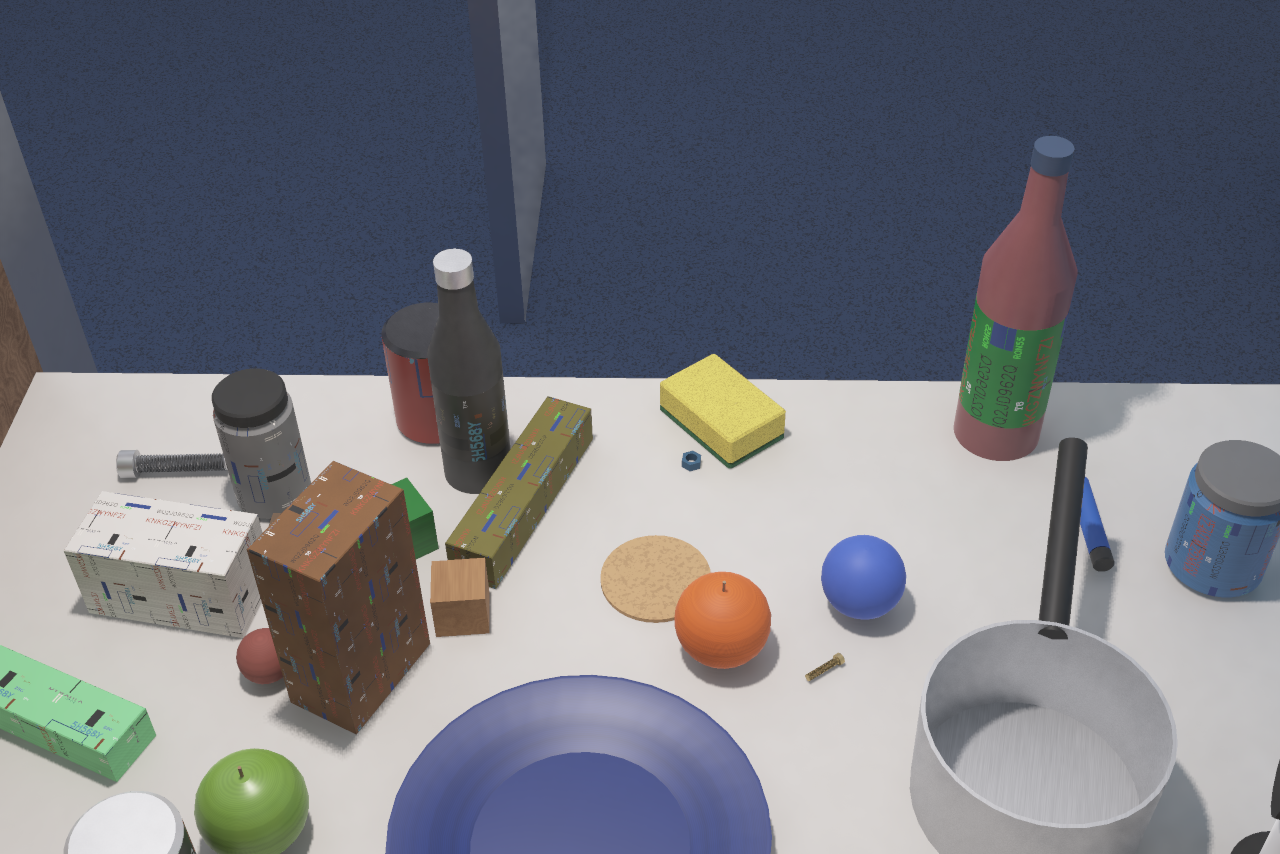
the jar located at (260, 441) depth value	1.24 metres
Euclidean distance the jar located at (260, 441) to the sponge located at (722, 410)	0.40 metres
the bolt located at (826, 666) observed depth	1.18 metres
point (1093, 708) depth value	1.12 metres
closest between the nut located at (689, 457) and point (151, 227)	the nut located at (689, 457)
